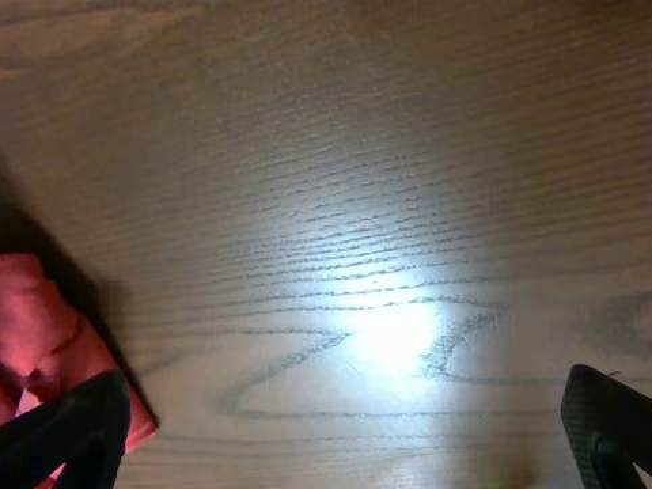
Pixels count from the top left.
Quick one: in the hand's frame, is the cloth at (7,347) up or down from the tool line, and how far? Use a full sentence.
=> For the arm to point straight at the cloth at (7,347), its up/down shift in gripper coordinates is 8.6 centimeters down.
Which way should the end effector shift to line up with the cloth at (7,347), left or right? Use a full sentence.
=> With respect to the fingers, the cloth at (7,347) is located on the left.
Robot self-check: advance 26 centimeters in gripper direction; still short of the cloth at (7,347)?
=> no
